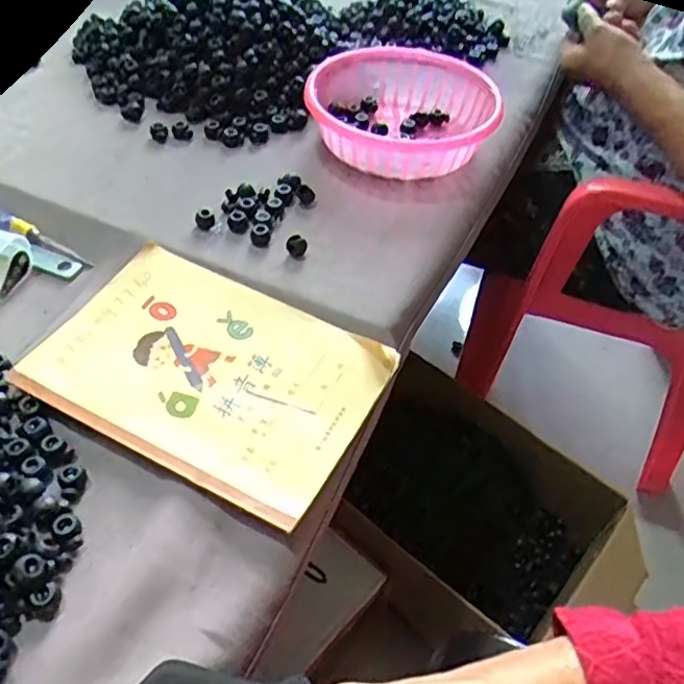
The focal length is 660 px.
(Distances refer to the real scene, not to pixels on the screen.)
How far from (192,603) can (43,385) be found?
17.2 cm

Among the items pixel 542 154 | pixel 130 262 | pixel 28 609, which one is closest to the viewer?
pixel 28 609

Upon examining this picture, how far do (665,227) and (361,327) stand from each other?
1.335 ft

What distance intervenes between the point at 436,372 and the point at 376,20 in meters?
0.429

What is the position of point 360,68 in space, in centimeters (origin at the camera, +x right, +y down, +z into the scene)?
(1.8, -26.6, 64.4)

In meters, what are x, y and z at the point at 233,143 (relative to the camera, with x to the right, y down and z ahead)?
(-0.099, -0.180, 0.600)

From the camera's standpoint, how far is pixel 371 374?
1.410 ft

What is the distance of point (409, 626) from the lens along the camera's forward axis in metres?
0.801

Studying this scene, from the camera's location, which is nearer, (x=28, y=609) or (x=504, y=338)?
(x=28, y=609)

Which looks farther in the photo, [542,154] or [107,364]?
[542,154]

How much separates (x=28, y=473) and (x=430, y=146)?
14.70 inches

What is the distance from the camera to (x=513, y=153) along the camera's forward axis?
0.652 m

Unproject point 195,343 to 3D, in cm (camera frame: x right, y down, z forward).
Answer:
(-9.9, 0.1, 44.7)

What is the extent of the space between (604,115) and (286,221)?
0.435m

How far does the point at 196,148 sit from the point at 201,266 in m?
0.157

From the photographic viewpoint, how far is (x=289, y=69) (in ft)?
2.116

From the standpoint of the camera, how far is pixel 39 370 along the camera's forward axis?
42.6 centimetres

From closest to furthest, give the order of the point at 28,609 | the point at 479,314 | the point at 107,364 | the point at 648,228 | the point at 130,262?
the point at 28,609, the point at 107,364, the point at 130,262, the point at 648,228, the point at 479,314

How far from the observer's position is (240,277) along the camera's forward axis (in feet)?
1.596

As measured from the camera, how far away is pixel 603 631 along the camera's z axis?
0.313m

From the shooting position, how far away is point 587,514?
830 millimetres

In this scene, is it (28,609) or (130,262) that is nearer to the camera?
(28,609)

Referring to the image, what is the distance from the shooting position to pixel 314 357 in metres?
0.439
